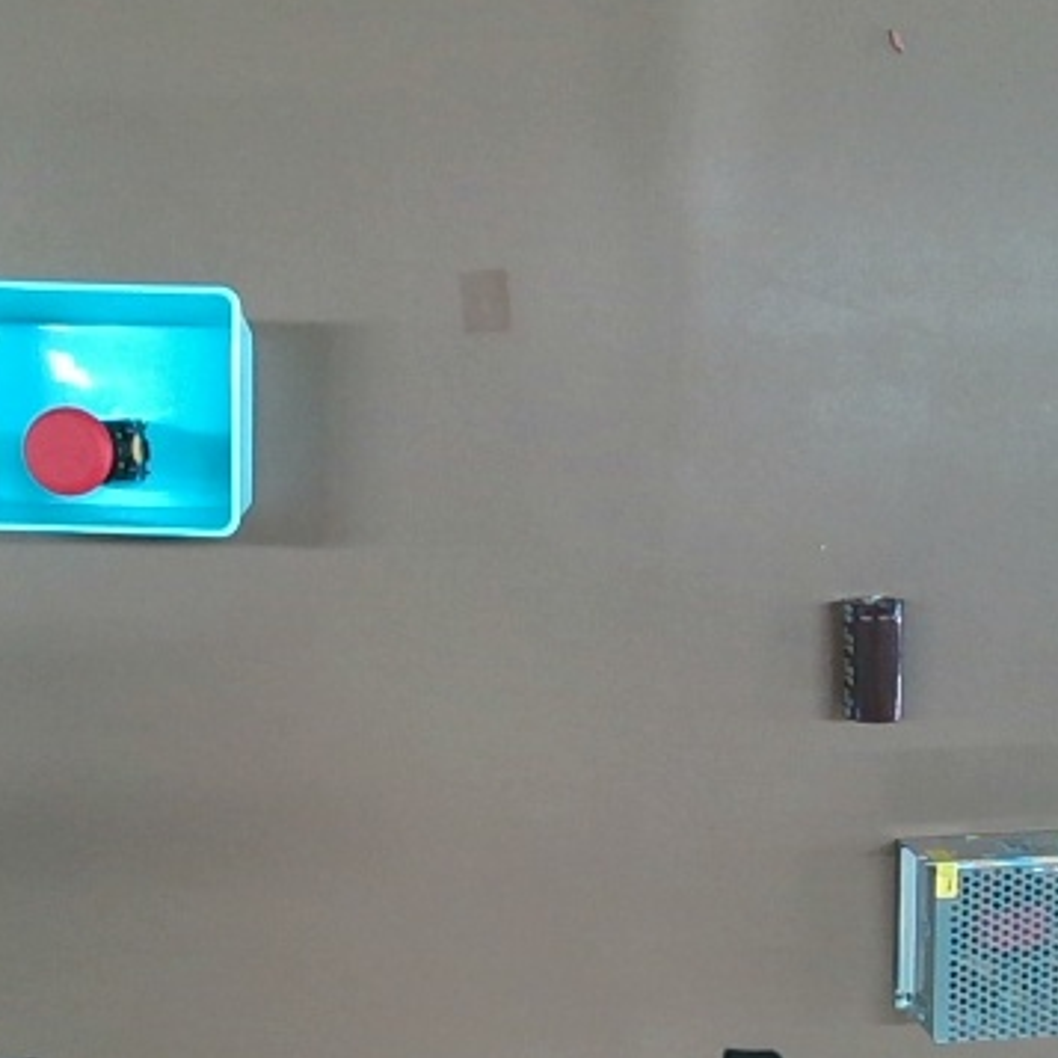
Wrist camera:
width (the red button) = 39 millimetres.
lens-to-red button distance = 498 millimetres.
